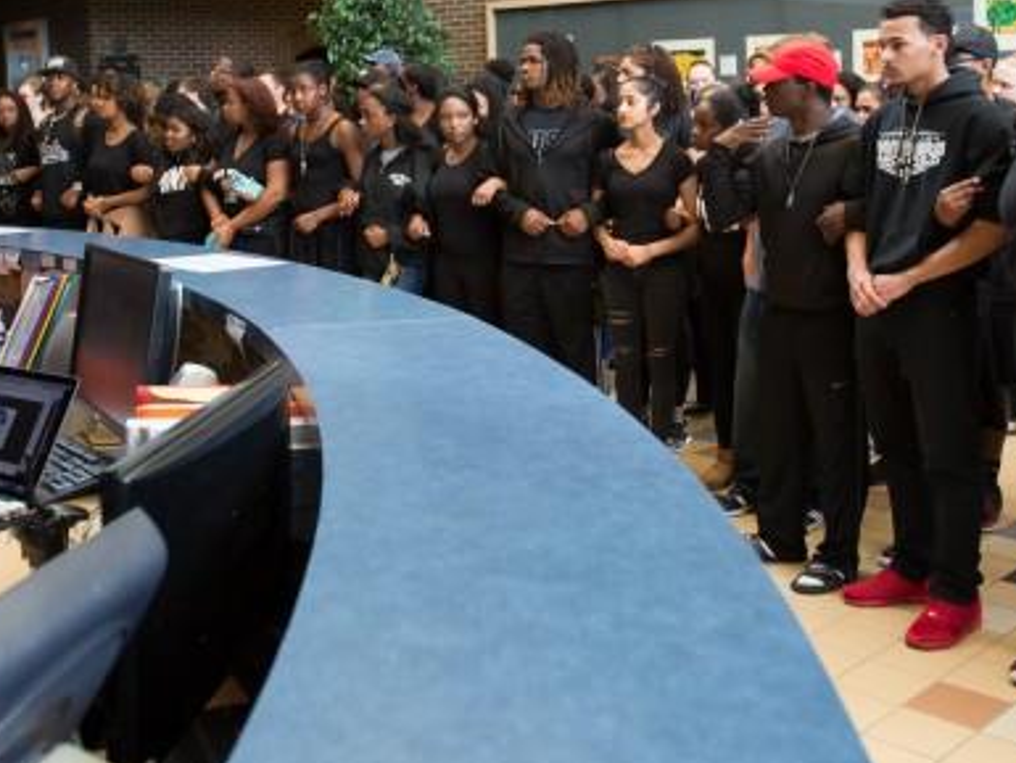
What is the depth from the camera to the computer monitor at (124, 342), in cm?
315.0
